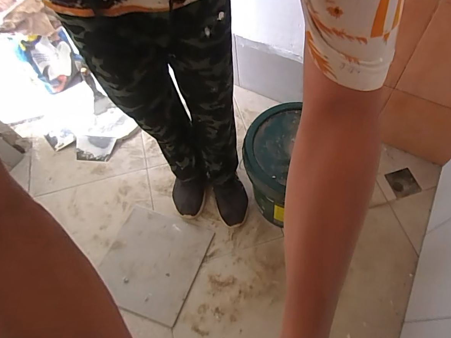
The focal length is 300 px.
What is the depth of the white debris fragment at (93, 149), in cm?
118.6
